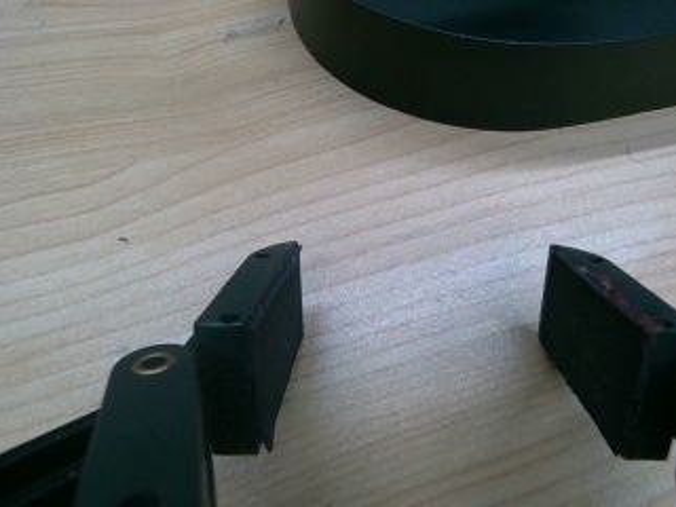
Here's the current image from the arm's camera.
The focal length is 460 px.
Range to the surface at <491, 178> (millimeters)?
127
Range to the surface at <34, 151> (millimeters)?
143
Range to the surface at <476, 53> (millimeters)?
115
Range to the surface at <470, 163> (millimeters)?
131
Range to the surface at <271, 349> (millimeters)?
76
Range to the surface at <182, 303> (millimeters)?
115
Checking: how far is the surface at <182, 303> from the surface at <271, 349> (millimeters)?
47
